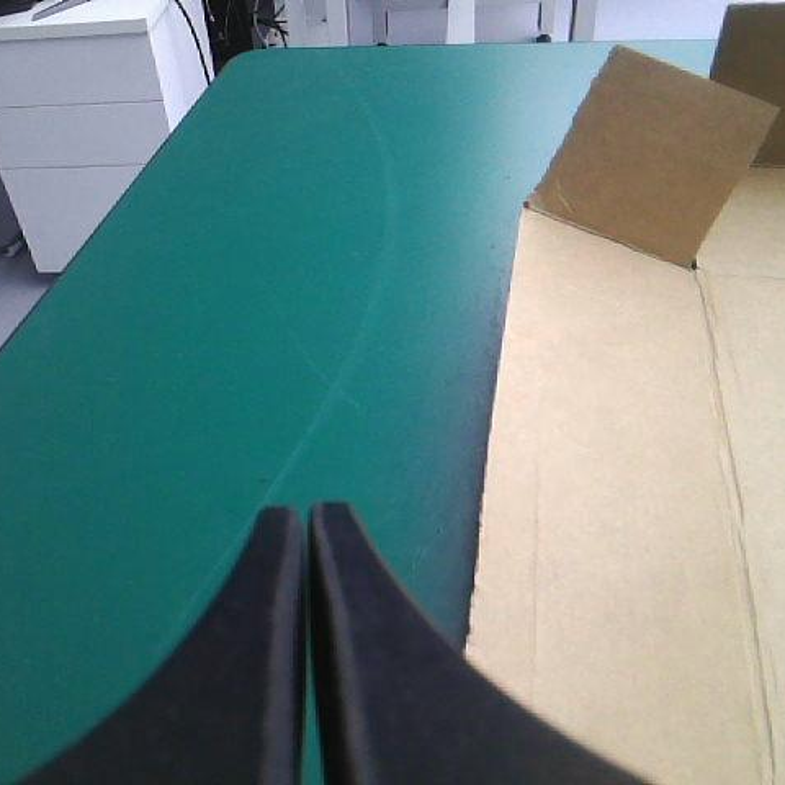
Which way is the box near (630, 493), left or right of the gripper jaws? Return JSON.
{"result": "right"}
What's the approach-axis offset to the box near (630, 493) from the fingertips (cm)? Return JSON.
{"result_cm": 18.7}
